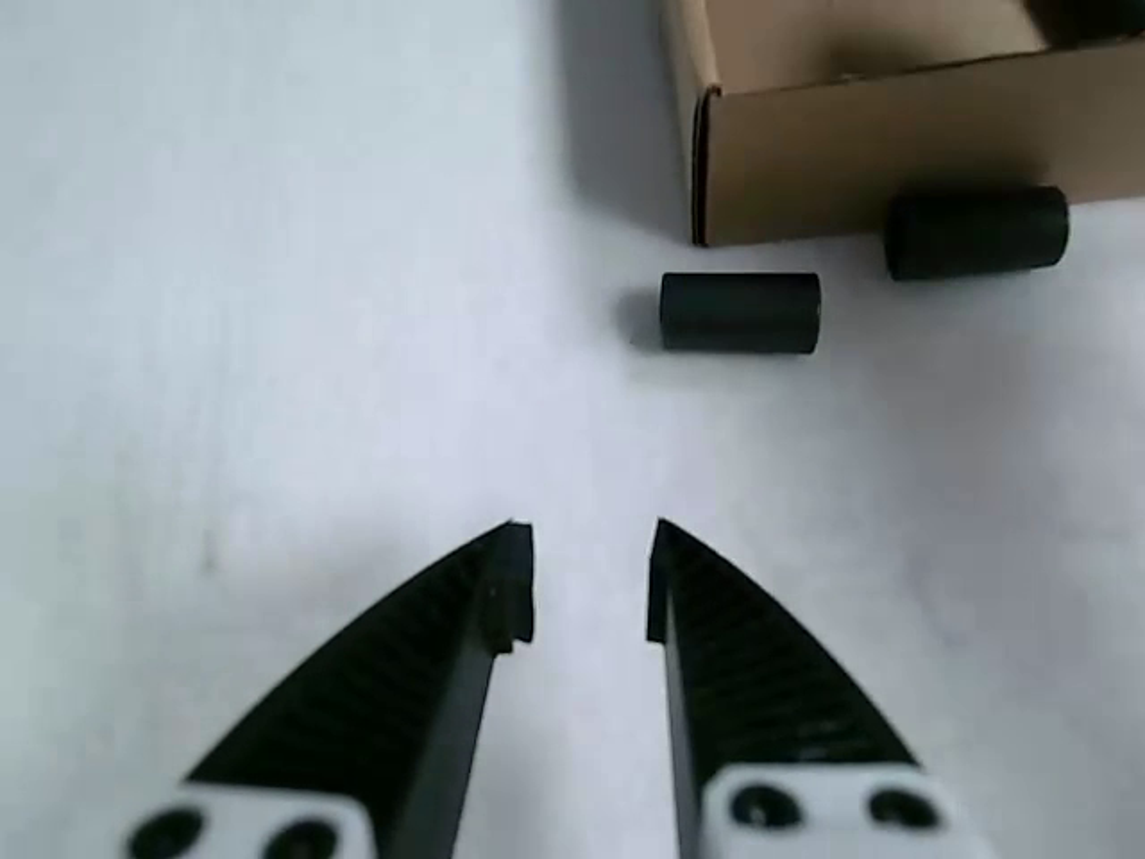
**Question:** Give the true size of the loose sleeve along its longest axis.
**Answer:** 3.5 cm

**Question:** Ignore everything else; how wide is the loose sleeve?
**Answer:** 1.8 cm

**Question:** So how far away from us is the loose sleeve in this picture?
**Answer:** 17.9 cm

